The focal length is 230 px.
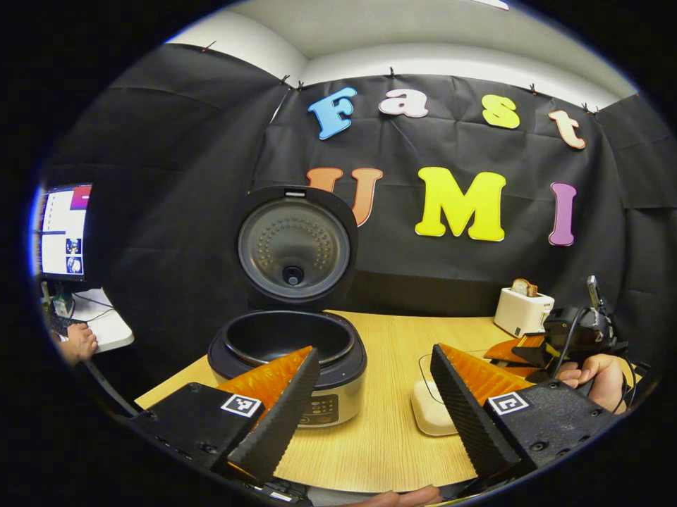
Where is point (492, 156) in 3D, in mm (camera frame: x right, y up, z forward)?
(539, 412, 600)

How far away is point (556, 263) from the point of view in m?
0.538

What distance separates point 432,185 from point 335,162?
398 mm

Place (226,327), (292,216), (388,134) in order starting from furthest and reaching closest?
(388,134), (292,216), (226,327)

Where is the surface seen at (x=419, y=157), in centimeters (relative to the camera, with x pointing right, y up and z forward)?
(27.7, 40.0, 70.4)

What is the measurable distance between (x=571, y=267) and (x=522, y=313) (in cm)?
38.8

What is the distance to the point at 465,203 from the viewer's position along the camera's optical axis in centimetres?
64.8

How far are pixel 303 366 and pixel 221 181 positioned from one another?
3.031 ft

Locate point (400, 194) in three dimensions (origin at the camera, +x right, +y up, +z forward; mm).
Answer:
(211, 236, 739)

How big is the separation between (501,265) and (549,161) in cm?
54.5

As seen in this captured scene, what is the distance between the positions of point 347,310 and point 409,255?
1.077ft

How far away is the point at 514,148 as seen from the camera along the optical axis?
56.0 centimetres

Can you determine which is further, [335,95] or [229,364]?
[335,95]

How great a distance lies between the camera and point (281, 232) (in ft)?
1.175

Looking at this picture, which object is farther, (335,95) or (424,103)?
(335,95)

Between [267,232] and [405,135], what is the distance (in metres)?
0.702

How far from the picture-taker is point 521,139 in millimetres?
540

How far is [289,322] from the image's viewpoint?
37.0cm

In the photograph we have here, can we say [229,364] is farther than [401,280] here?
No

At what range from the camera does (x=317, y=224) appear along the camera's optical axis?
13.79 inches

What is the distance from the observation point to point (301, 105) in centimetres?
88.7

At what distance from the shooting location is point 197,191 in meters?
0.728

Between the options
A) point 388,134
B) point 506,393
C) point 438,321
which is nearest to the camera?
point 506,393
